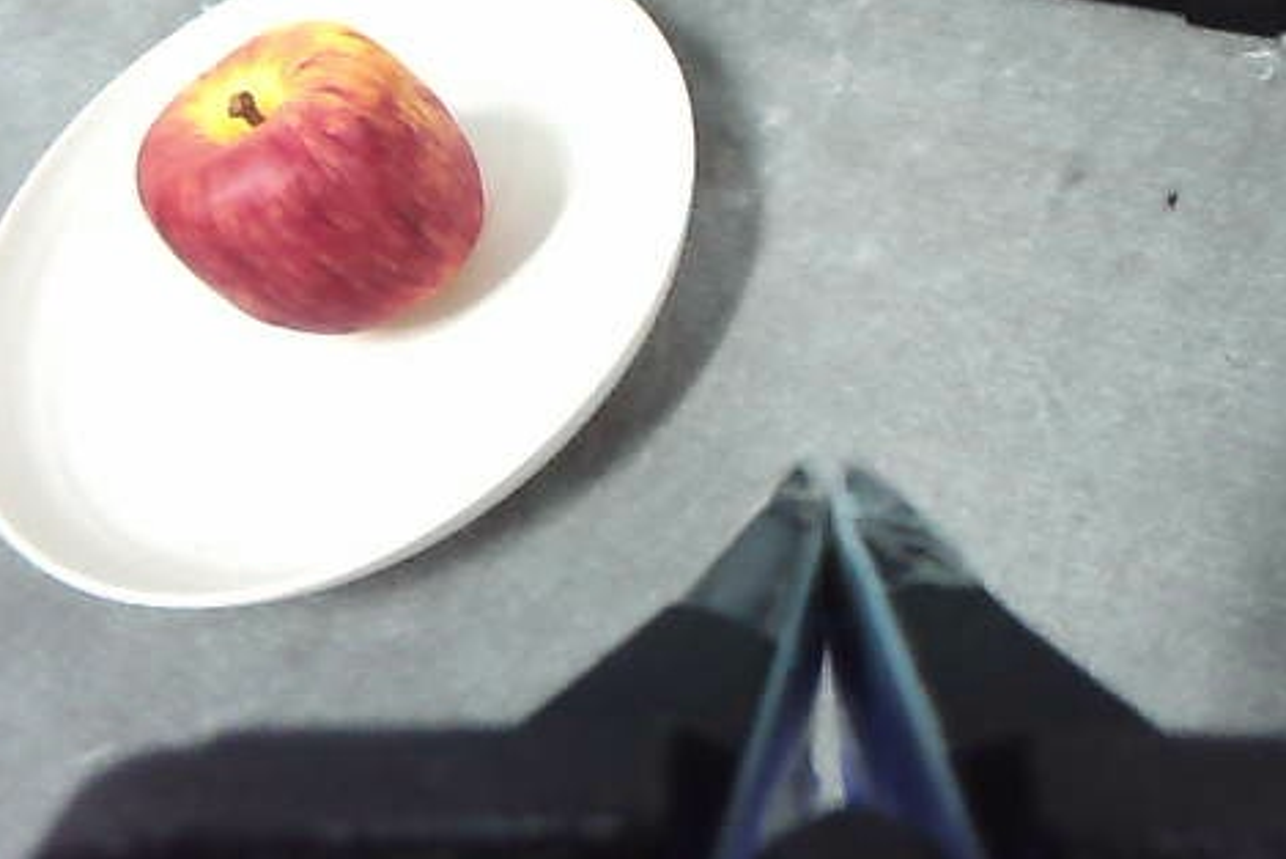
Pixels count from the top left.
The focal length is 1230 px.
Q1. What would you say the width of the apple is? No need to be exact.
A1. About 7 cm.

